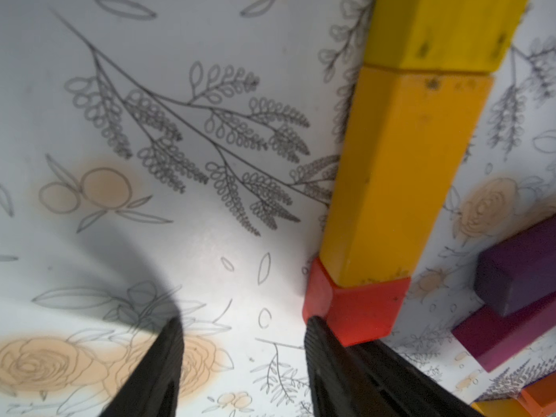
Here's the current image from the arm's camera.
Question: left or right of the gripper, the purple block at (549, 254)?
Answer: right

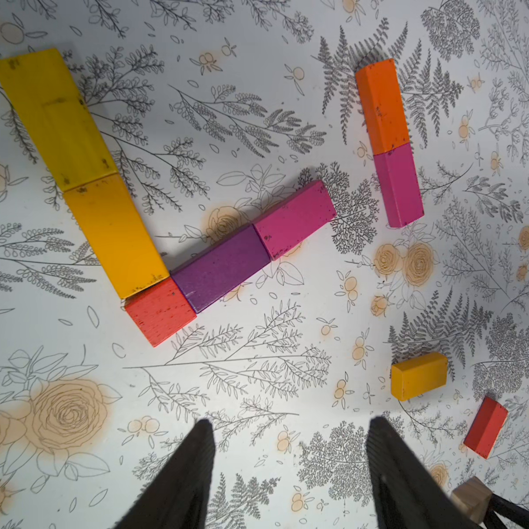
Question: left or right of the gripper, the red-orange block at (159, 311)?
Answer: left

